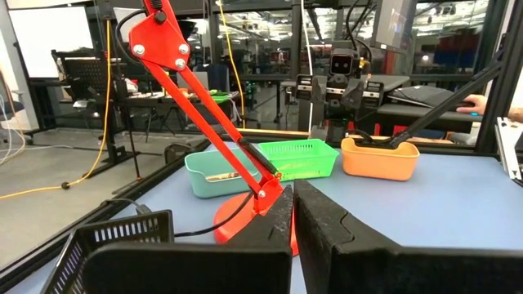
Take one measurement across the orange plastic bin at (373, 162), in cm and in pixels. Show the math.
Physical size ≈ 14.0 cm
Edge pixels: (343, 157), (416, 162)
Apparent size = sqrt((416 - 343)^2 + (162 - 157)^2) = 73 px
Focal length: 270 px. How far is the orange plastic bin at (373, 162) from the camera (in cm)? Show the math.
Depth = focal length * physical size / apparent size = 270 * 14.0 / 73 = 51.8 cm
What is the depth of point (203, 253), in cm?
3.5
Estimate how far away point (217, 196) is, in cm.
48.8
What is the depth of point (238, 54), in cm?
324.0
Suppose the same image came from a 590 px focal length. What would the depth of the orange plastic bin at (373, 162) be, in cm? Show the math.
Depth = focal length * physical size / apparent size = 590 * 14.0 / 73 = 113.2 cm
